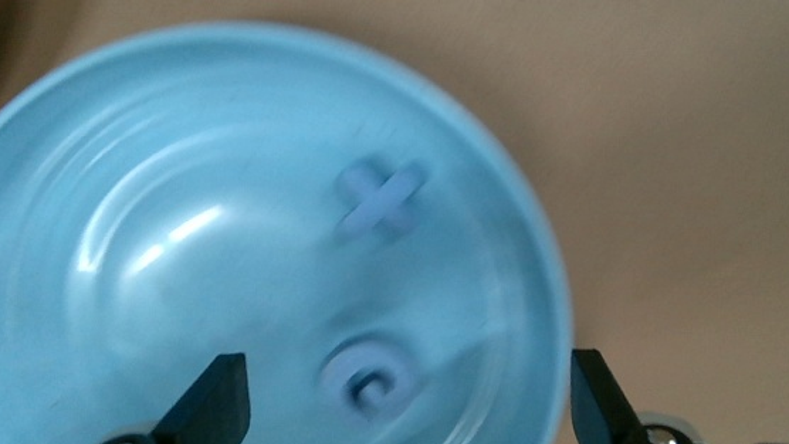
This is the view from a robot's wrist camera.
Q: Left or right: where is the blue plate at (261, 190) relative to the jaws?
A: left
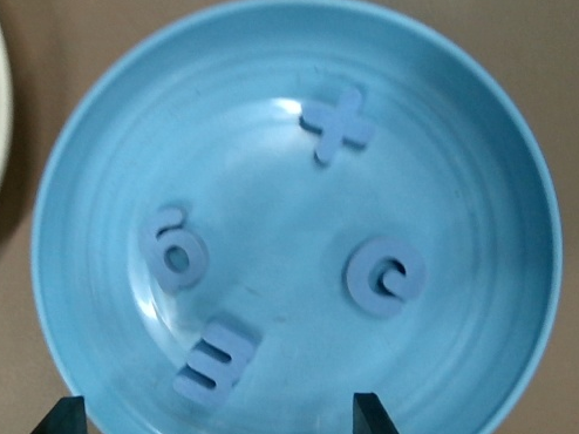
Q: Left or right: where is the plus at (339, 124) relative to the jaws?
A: right
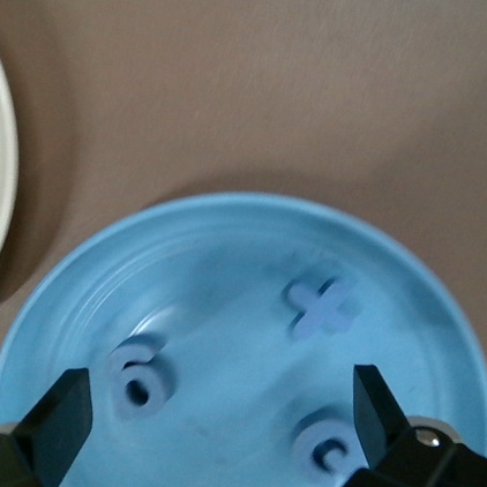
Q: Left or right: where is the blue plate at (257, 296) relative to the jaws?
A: right
